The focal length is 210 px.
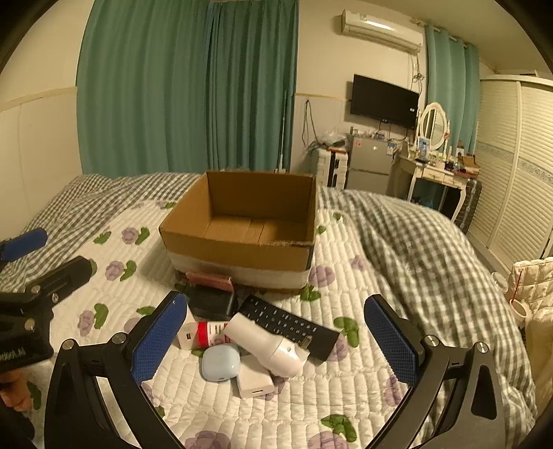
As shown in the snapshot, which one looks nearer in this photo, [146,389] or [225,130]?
[146,389]

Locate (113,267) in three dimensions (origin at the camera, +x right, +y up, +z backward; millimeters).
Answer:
(-304, -65, -308)

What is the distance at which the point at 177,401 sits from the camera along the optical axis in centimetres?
16.4

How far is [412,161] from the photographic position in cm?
160.2

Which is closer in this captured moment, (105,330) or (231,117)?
(105,330)

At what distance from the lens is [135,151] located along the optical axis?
3.686 feet

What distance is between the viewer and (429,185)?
1891 mm

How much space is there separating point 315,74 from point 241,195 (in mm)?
2029

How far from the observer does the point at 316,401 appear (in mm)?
185

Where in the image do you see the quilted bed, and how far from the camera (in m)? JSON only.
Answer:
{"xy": [346, 390], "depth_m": 0.188}

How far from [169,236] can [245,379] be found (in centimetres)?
21.1

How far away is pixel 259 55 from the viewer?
164.3cm

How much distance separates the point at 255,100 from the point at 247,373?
2320mm

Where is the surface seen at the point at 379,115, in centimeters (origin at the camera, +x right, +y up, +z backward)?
(104.0, 117.3, -173.6)

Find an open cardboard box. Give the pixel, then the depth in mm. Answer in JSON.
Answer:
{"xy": [242, 247], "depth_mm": 261}

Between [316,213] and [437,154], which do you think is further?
[437,154]

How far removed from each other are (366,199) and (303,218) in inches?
9.07

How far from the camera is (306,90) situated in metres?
1.805

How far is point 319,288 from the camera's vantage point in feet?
1.061
